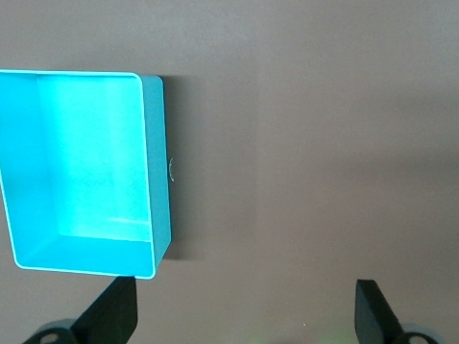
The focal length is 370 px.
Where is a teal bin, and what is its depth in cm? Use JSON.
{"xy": [78, 136], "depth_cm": 64.6}
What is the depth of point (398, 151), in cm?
60.0
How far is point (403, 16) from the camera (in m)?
0.547
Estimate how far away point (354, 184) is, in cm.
62.1
